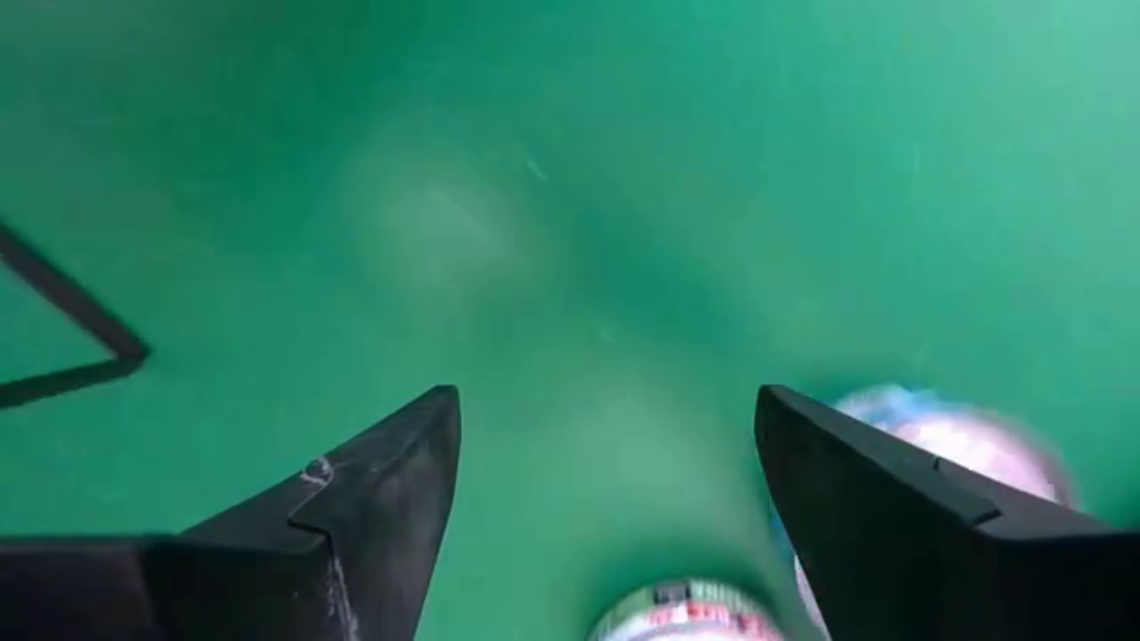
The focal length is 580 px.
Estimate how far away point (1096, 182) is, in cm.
19.4
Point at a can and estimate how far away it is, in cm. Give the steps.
Location: (686, 608)
Endpoints: (610, 609), (763, 609)
Span in the image = 763 - 610 = 153 px
True span ≈ 5.7 cm
Distance from the camera = focal length · true span / span in the image = 580 · 5.7 / 153 = 21.6 cm
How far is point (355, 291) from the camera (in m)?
0.214
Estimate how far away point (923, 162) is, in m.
0.195
